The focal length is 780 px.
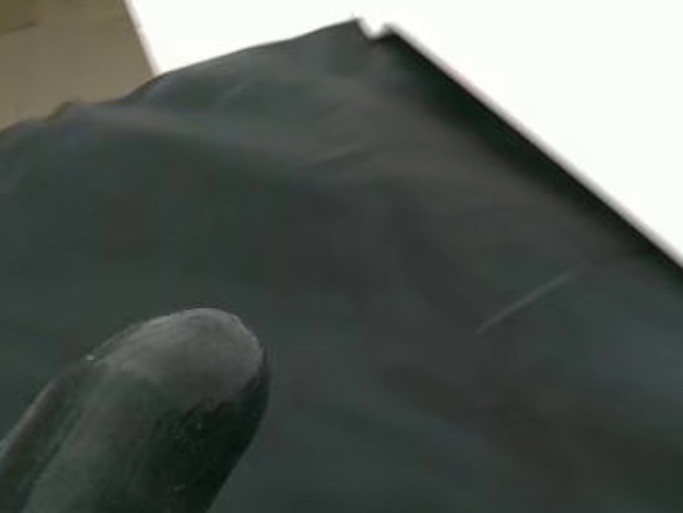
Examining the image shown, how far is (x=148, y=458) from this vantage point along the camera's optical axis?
7.1 centimetres

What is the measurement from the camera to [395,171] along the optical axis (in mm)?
357

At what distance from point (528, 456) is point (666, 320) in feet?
0.235

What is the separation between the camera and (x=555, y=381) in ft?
0.792

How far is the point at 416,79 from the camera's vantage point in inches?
16.65

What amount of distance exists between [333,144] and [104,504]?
1.086 feet

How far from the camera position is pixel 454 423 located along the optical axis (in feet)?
0.777

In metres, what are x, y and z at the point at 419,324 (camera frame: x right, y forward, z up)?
(0.028, 0.275, -0.024)

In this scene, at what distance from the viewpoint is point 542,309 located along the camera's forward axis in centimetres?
26.8

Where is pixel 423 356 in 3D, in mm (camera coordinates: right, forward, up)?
(28, 262, -34)

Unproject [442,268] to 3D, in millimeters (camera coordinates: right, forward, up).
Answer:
(39, 296, -5)

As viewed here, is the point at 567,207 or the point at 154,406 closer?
the point at 154,406

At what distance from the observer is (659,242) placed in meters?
0.281

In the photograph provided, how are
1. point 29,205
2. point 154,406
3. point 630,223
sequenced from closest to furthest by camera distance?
1. point 154,406
2. point 630,223
3. point 29,205

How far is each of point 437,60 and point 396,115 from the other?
0.152 feet

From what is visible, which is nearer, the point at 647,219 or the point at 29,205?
the point at 647,219

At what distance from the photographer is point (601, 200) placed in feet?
1.010

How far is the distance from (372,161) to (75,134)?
0.182m

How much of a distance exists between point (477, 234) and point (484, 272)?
0.078ft

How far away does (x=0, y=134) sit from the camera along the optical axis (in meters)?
0.470

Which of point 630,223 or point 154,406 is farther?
point 630,223

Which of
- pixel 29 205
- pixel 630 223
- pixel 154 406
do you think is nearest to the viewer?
pixel 154 406

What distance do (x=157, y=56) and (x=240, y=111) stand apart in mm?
97
